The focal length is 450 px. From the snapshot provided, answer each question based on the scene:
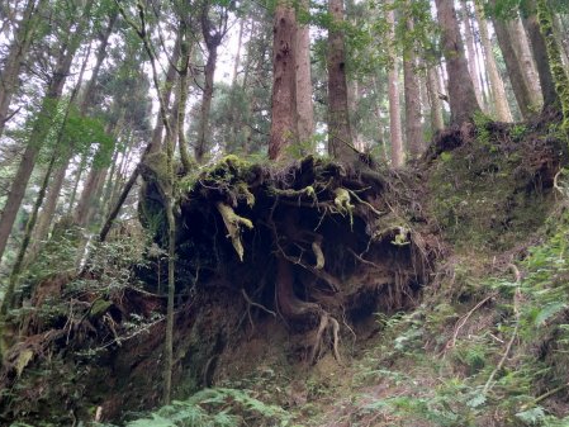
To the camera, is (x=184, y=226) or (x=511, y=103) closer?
(x=184, y=226)

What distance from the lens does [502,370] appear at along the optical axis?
363 cm

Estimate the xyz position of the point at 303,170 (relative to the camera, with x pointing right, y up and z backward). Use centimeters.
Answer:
(26, 60, -623)

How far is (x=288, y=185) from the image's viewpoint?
6191 millimetres

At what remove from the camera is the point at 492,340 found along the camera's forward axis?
4115mm

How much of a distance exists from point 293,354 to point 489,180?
12.4 ft

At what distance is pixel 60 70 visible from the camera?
9.16 m

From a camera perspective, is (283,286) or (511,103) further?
(511,103)

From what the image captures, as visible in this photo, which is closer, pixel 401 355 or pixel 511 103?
pixel 401 355

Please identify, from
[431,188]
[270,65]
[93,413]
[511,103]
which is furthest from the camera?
[511,103]

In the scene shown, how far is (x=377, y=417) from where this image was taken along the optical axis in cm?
405

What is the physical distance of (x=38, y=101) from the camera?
25.9 ft

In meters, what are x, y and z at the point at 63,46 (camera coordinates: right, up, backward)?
(-4.49, 3.41, -9.16)

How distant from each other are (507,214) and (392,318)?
2.14 meters

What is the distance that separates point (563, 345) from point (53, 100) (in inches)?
299

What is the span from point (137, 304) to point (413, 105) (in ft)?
26.2

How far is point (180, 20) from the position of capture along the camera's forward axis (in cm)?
669

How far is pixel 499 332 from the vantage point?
4.19 metres

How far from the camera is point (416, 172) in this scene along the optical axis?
7.44 meters

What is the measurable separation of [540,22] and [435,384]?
11.0 feet

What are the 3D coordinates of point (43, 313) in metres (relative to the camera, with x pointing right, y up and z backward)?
(-3.52, -1.46, -6.57)

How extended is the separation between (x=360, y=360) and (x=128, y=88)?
45.5ft

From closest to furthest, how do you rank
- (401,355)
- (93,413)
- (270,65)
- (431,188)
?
(401,355), (93,413), (431,188), (270,65)
